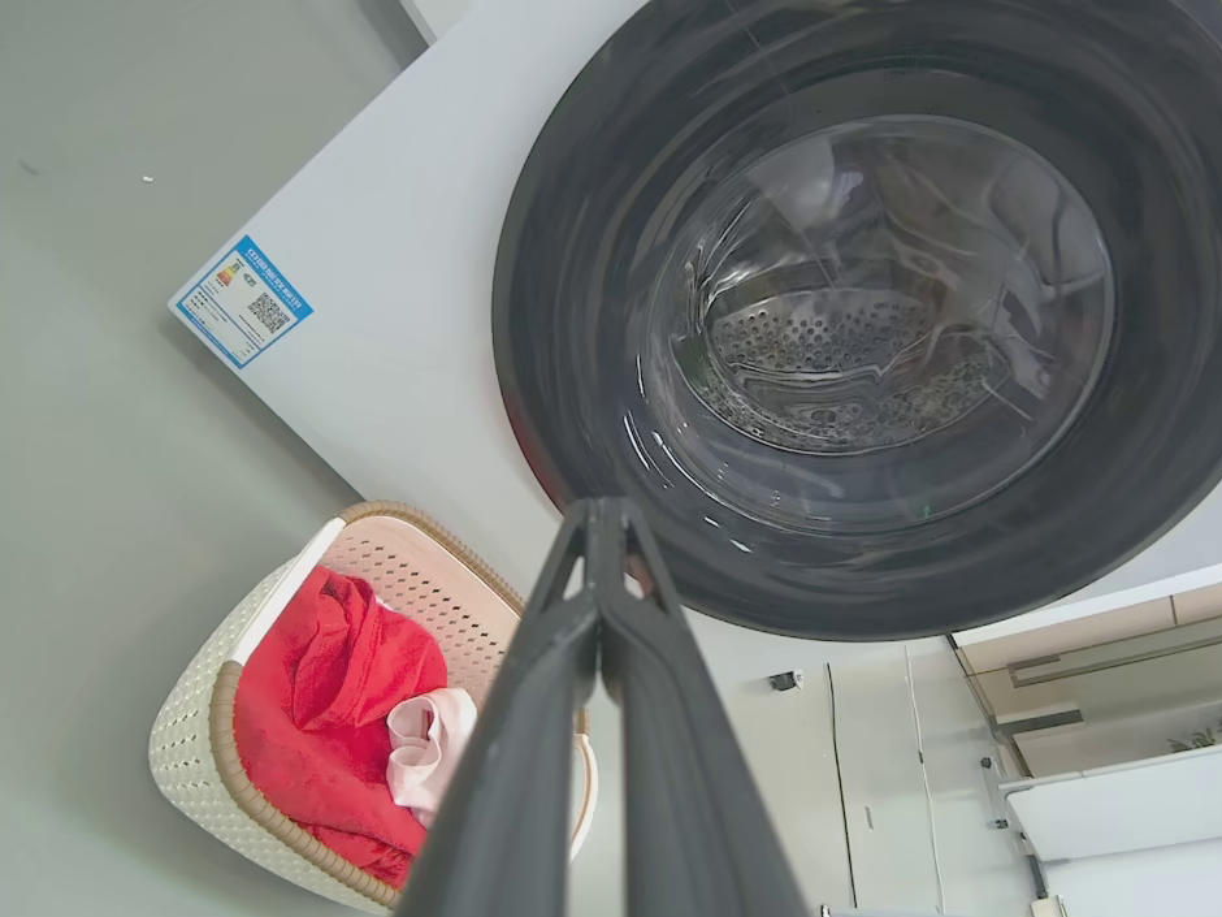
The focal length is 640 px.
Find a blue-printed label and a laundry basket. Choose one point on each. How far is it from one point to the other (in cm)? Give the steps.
Blue-printed label: pixel (243, 303), depth: about 49.4 cm
Laundry basket: pixel (381, 544), depth: about 48.7 cm
Difference in the image plane: about 22.1 cm
Depth difference = 49.4 - 48.7 = 0.7 cm
Total distance = sqrt(difference in the image plane^2 + depth difference^2) = sqrt(22.1^2 + 0.7^2) = 22.1 cm
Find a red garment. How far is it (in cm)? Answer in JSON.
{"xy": [347, 658], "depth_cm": 47.1}
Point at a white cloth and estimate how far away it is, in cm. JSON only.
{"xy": [433, 719], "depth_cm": 50.9}
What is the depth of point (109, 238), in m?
0.512
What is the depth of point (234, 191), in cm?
64.4
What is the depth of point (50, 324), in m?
0.453
